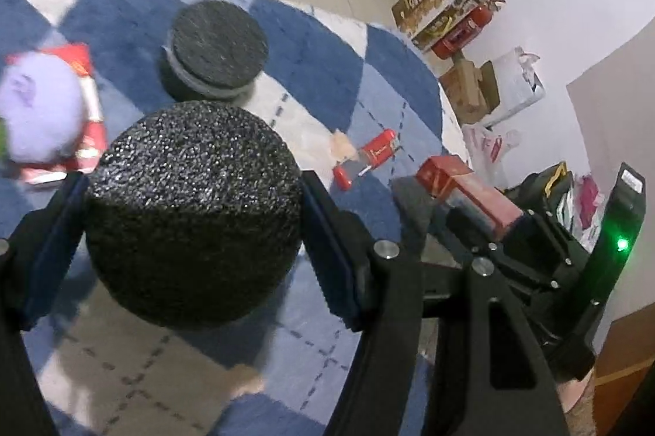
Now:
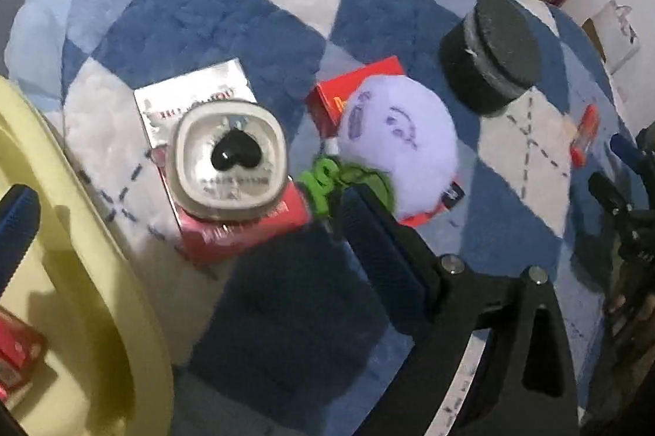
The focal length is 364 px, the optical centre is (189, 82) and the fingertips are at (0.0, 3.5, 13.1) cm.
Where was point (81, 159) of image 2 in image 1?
out of view
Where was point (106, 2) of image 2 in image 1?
out of view
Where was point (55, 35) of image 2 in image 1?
out of view
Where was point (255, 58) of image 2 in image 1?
out of view
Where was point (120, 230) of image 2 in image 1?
out of view
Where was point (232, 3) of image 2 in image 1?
out of view
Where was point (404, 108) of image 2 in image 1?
[32, 76]
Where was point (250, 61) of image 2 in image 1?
out of view
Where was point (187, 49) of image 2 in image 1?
out of view
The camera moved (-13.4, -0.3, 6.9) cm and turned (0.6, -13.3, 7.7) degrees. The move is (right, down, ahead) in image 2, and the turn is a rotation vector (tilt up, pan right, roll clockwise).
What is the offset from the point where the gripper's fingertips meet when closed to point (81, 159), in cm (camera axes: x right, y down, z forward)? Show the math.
Same point in image 1: out of view, so can't triangulate
Estimated depth ~ 18.2 cm
Right of the camera ~ -5.7 cm
Down from the camera ~ 4.1 cm
Offset = (right, down, depth) - fingertips = (-5.7, 4.1, 18.2) - (0.0, 3.5, 13.1) = (-5.7, 0.6, 5.1) cm
Is that point where the fingertips would close? no
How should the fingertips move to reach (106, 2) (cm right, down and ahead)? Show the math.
Same point in image 1: out of view, so can't triangulate
Estimated depth ~ 22.9 cm
Right of the camera ~ -5.5 cm
Down from the camera ~ -5.3 cm
Offset = (right, down, depth) - fingertips = (-5.5, -5.3, 22.9) - (0.0, 3.5, 13.1) = (-5.5, -8.8, 9.8) cm
Is that point where the fingertips would close? no
